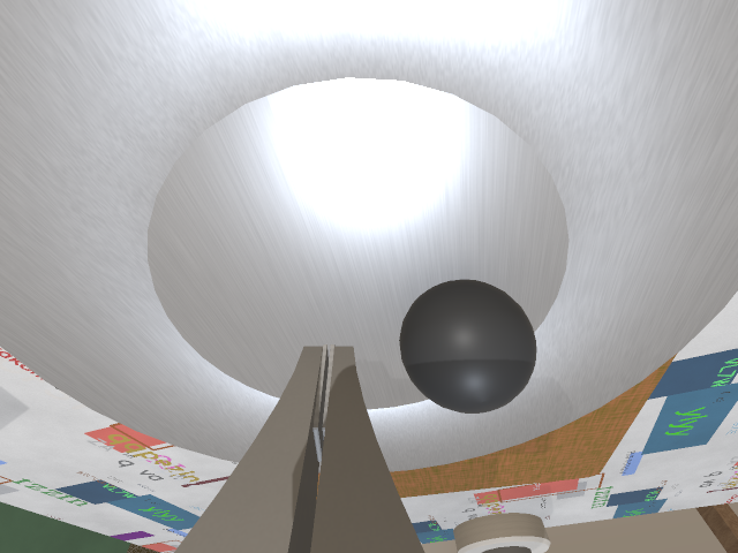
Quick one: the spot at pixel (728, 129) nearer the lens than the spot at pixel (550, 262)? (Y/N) Y
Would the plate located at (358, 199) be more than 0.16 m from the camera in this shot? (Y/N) N
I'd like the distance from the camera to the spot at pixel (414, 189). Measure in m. 0.09
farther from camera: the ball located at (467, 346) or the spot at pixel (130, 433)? spot at pixel (130, 433)
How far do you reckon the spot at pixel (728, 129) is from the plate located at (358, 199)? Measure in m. 0.10
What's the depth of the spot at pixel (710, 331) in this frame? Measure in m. 0.15
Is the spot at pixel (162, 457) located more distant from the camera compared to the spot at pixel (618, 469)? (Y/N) N
